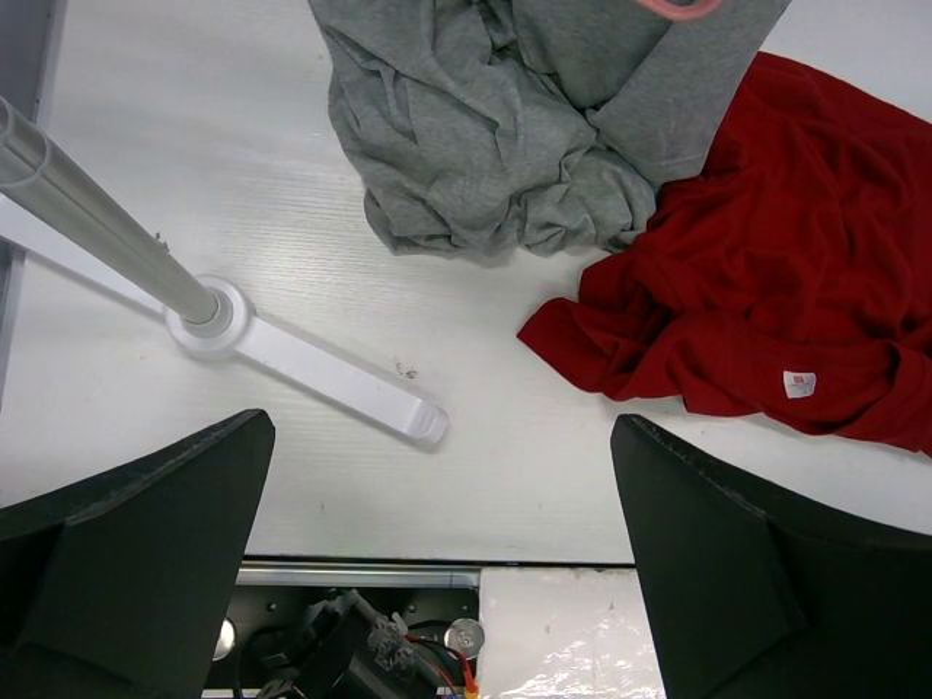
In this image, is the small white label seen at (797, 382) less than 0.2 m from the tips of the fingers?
No
